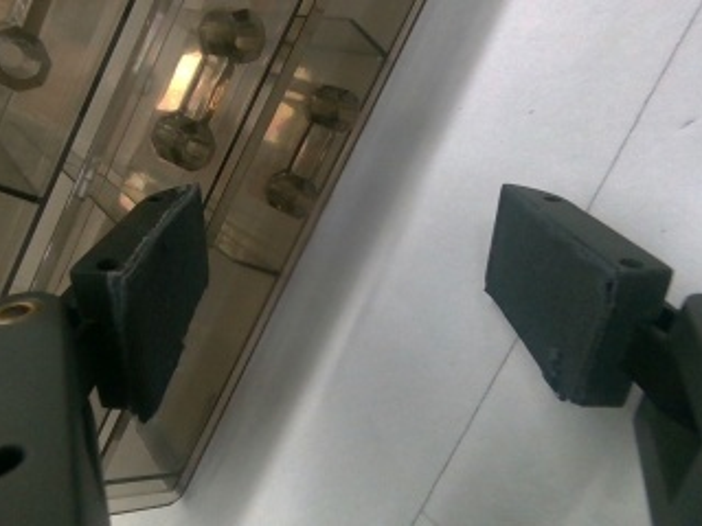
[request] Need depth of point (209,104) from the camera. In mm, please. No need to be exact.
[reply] It's roughly 100 mm from the lens.
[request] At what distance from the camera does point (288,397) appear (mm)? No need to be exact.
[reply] 136 mm.
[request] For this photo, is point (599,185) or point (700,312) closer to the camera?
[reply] Should be point (700,312).
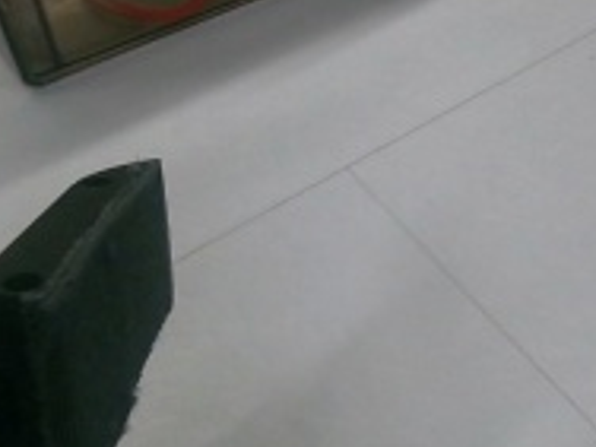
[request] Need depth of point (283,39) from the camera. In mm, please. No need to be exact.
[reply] It's roughly 210 mm from the lens.
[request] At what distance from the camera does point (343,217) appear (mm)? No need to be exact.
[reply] 174 mm.
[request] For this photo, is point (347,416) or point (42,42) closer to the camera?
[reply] Should be point (347,416).
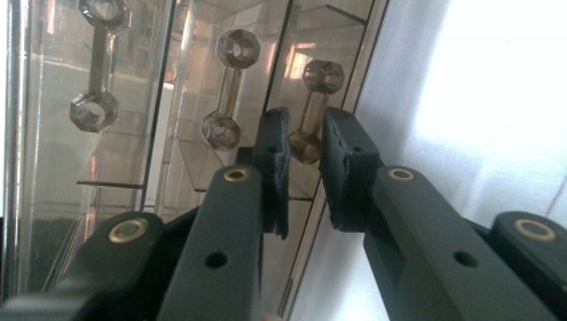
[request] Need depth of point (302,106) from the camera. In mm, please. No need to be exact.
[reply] It's roughly 96 mm from the lens.
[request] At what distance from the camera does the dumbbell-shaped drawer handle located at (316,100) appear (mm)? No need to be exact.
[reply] 97 mm.
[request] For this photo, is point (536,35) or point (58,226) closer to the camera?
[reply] Should be point (536,35).
